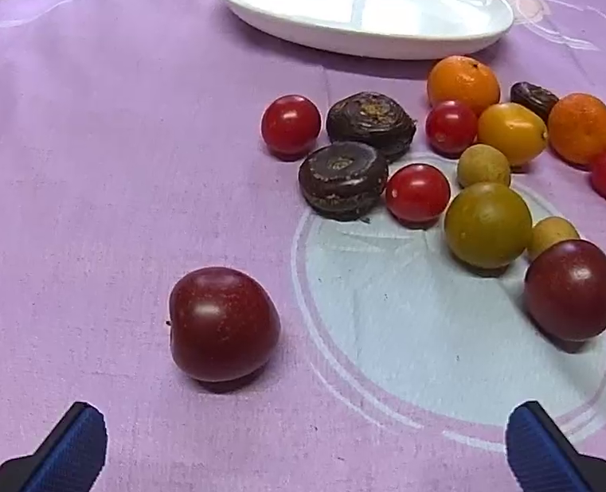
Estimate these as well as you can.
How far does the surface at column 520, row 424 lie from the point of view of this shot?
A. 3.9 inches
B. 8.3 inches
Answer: A.
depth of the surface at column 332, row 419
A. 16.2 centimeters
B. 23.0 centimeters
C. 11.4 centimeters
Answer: A.
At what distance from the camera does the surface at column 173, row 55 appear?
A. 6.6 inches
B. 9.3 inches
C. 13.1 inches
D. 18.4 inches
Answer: C.
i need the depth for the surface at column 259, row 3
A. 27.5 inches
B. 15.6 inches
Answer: B.
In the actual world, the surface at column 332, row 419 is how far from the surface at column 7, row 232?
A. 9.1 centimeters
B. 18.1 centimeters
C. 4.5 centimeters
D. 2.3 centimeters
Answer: B.
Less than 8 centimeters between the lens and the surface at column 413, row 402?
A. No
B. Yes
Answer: A.
